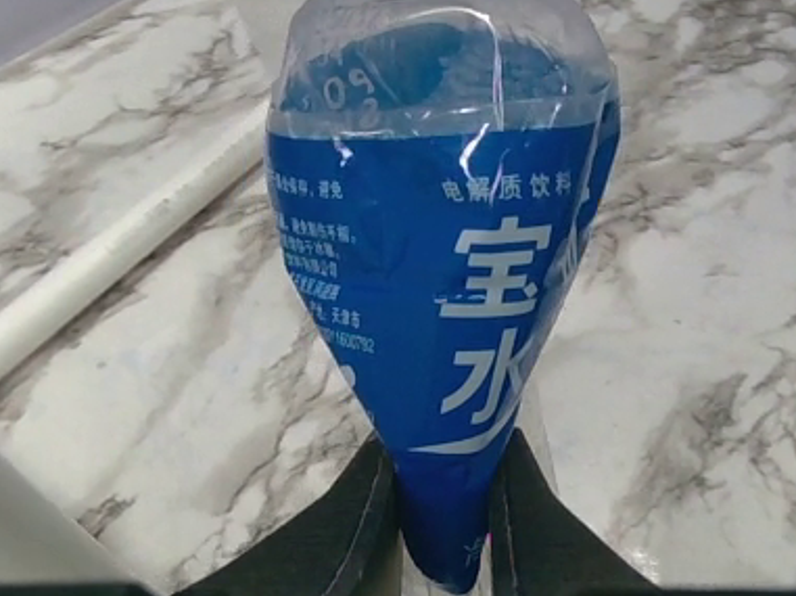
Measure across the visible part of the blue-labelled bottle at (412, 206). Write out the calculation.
Actual size: about 4.5 cm
Edges: (269, 193), (589, 223)
Size in the image = sqrt((589 - 269)^2 + (223 - 193)^2) = 321 px
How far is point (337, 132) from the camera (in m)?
0.10
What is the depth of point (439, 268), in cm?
10.3
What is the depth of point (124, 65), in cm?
56.0
